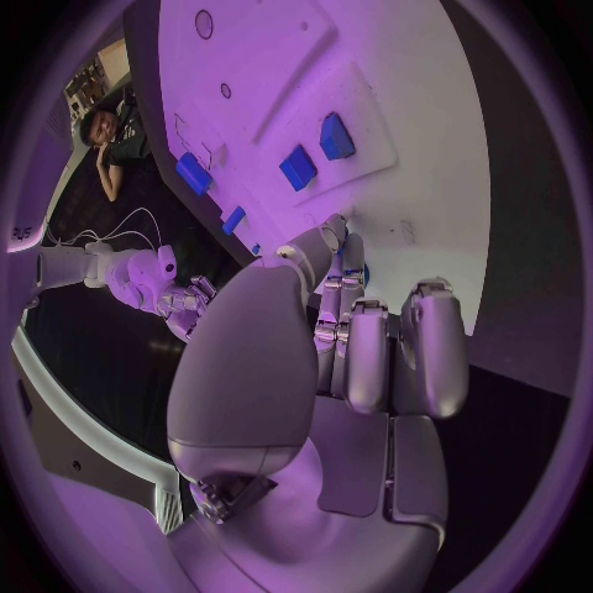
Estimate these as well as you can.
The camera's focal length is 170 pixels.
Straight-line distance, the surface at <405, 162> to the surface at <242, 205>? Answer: 0.22 metres.
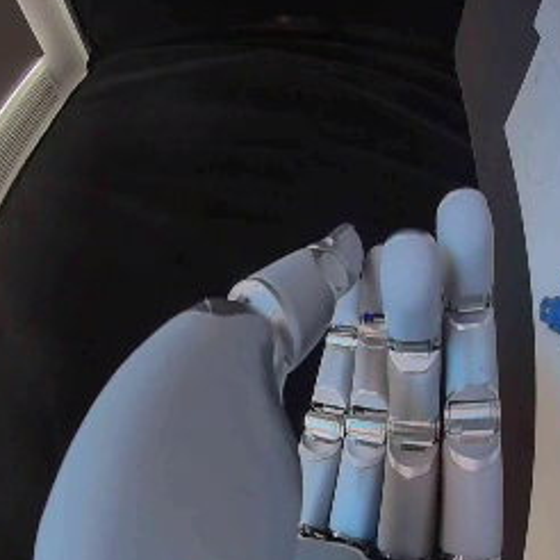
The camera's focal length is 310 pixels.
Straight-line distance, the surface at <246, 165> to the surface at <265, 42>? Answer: 0.55 metres.
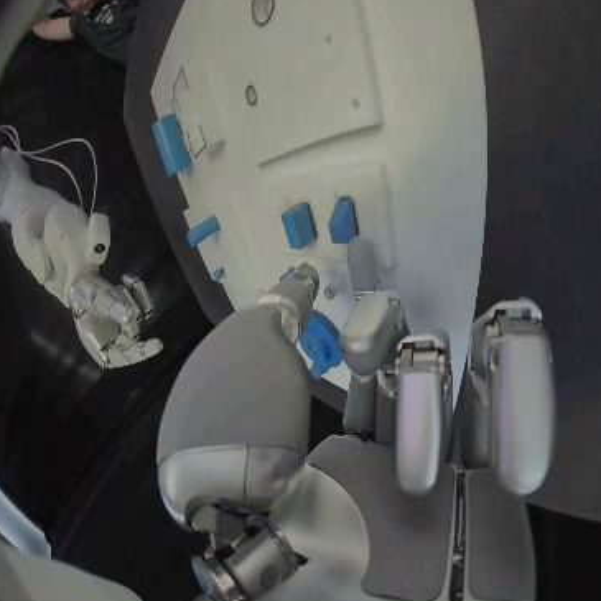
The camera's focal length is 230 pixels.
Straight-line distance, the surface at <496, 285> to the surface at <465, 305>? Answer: 0.02 metres.
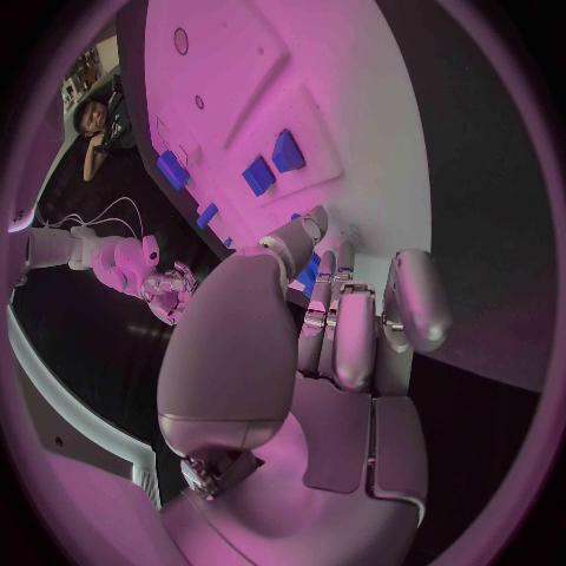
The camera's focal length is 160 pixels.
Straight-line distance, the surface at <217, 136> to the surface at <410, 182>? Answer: 0.17 metres.
